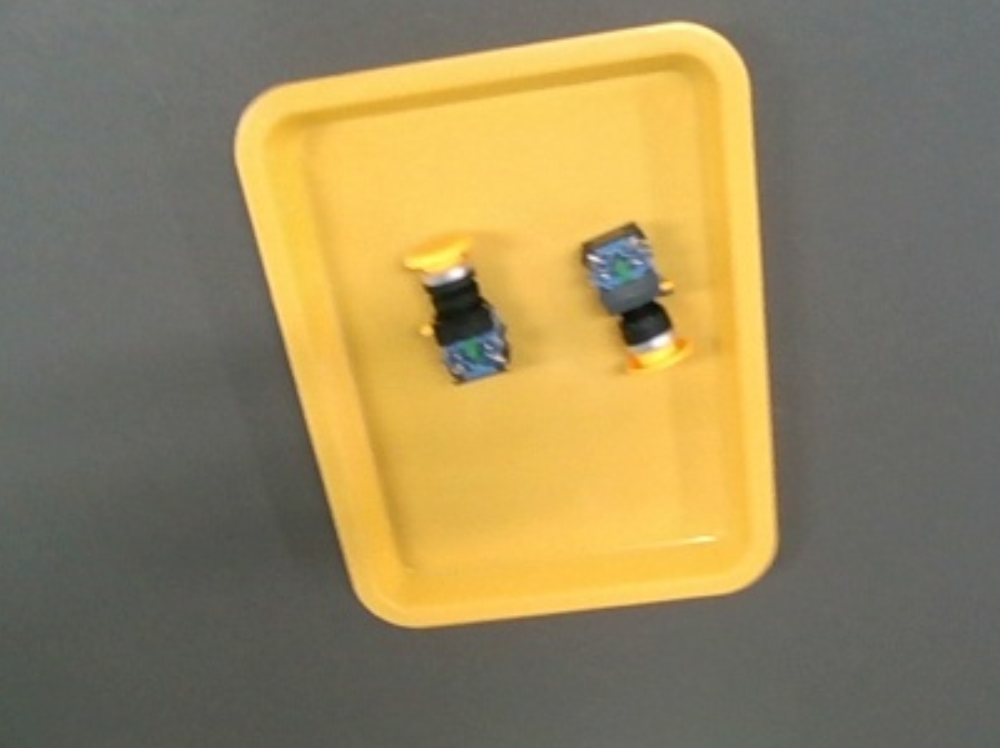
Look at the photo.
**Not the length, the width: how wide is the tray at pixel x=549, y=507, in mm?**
Around 266 mm.

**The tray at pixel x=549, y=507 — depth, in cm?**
Around 61.6 cm.

